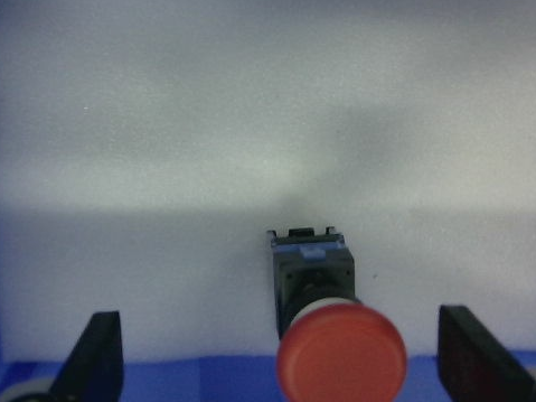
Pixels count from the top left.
### what's the side-to-side gap from the fingers to the red cap @ (341, 352)
I need it in cm.
Right by 1.9 centimeters

